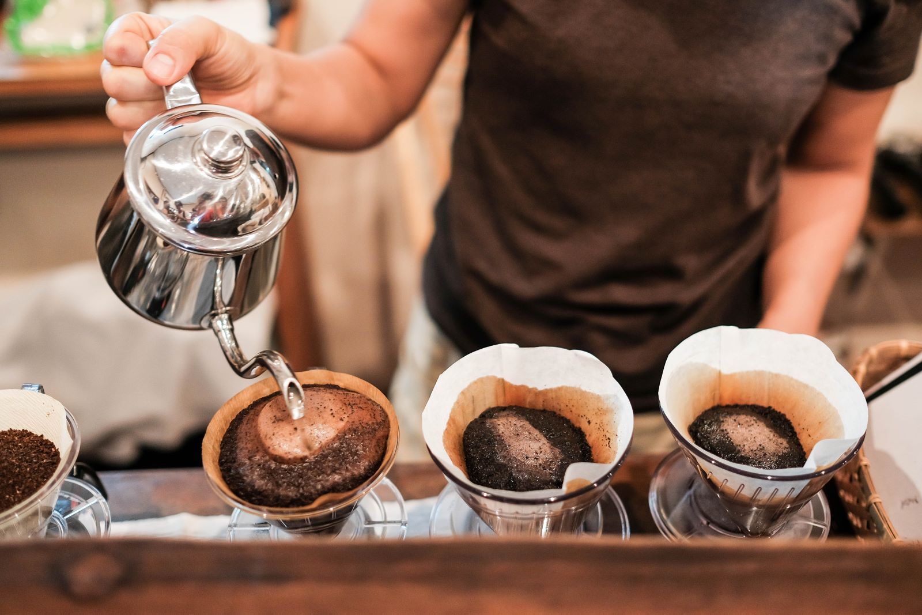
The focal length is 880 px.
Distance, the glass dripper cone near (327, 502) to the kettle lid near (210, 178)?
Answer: 19.2cm
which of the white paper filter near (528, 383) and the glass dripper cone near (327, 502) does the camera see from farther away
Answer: The white paper filter
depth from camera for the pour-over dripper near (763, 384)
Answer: 54.2cm
